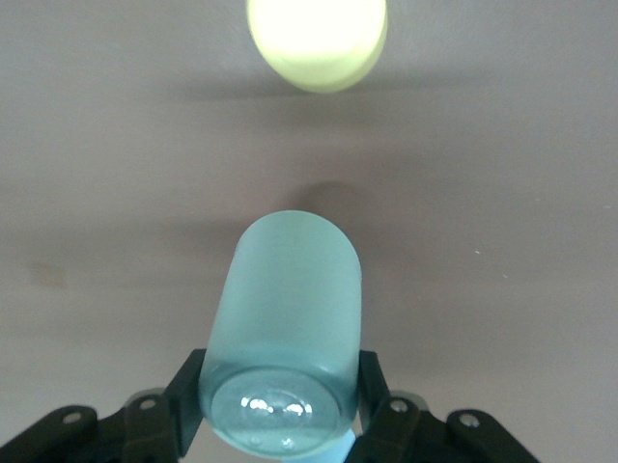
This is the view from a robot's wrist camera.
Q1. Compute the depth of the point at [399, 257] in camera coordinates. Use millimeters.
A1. ~285 mm

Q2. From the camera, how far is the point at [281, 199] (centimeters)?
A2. ~27.1 cm

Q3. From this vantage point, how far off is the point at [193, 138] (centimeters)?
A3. ~25.6 cm

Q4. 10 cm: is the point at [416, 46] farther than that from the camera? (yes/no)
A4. Yes

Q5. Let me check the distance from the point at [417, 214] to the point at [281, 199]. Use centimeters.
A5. ~9.9 cm

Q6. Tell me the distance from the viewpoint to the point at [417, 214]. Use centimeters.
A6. ~27.0 cm

